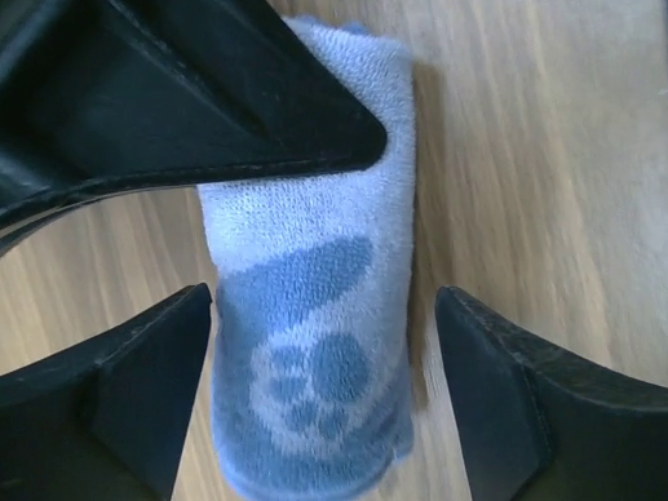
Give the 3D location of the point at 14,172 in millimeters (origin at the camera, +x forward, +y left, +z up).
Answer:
(104, 66, 16)

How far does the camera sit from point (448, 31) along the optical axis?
0.157 metres

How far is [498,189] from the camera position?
0.532ft

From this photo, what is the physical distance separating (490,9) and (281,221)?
9.2 cm

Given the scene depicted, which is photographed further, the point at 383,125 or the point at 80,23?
the point at 383,125

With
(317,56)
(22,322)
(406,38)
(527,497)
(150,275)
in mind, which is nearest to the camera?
(527,497)

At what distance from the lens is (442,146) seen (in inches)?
6.53

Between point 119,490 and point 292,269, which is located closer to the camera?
point 119,490

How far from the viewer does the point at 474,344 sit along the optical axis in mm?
111

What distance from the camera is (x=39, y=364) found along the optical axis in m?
0.091

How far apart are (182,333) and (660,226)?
0.457ft

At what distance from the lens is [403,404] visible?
15.6cm

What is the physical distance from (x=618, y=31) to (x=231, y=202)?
0.120m

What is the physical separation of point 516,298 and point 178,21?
13.0 centimetres

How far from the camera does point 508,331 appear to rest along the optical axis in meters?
0.104

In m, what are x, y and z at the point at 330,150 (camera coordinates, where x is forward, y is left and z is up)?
(0.131, 0.001, 0.026)

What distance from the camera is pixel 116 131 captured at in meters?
0.115
